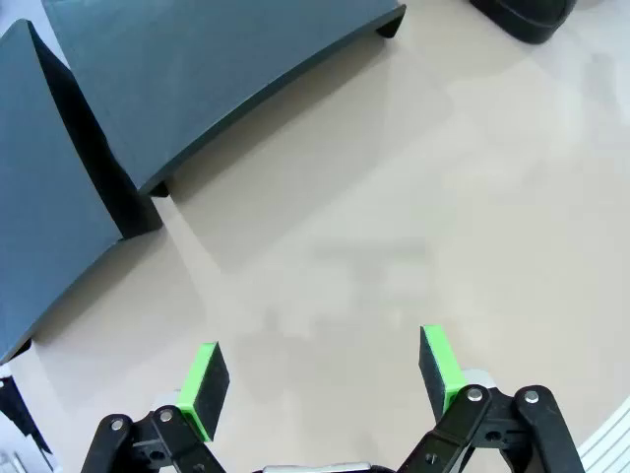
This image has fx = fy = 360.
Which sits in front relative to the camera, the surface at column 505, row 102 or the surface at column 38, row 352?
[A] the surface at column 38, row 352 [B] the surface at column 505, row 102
[B] the surface at column 505, row 102
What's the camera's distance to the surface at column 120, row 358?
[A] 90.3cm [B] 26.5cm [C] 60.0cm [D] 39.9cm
[B] 26.5cm
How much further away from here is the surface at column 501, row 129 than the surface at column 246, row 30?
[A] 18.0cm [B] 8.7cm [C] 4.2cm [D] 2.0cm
[C] 4.2cm
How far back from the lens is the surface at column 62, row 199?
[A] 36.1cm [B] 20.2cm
[B] 20.2cm
